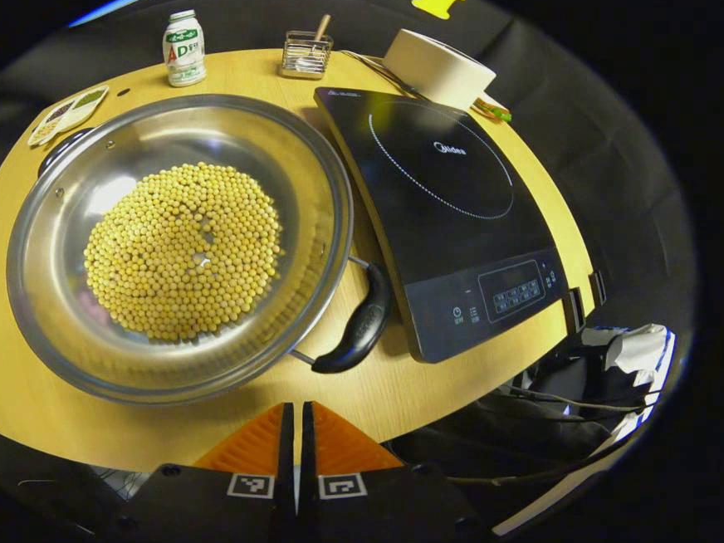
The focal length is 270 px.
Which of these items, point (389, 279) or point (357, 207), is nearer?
point (389, 279)

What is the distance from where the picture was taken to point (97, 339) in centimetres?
11.9

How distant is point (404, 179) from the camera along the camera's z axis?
232mm

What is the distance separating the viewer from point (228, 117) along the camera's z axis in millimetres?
186

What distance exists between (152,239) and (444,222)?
256mm

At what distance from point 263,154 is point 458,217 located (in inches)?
7.56

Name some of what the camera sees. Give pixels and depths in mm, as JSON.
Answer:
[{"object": "induction cooktop", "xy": [452, 222], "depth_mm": 234}, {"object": "beans", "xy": [182, 250], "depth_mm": 180}]

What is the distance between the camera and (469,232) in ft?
0.782

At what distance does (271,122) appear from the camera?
191 mm

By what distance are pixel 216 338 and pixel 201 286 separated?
48mm

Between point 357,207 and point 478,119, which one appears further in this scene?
point 478,119

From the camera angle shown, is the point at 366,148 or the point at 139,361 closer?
the point at 139,361

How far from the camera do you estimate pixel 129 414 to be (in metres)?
0.130

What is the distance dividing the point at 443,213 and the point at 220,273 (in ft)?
0.664

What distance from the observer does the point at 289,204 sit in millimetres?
212

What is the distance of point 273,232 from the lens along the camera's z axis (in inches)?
8.33

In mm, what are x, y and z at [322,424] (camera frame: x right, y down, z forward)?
(-14, 80, 103)

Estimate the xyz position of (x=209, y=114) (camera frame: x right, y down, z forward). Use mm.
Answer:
(-128, -174, 178)
